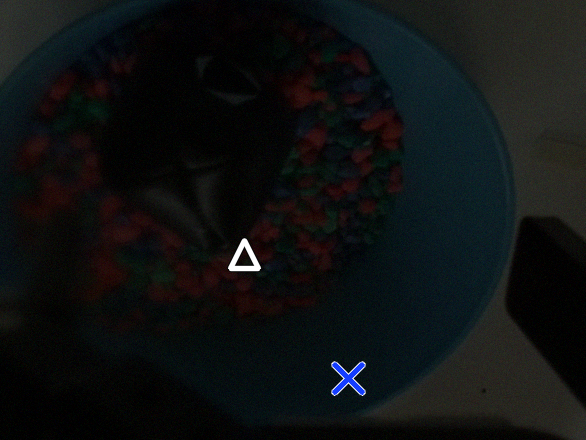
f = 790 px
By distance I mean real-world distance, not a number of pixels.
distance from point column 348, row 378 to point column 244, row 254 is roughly 2.3 in
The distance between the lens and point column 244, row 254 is 11.7 in.
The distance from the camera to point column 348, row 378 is 12.0 in.
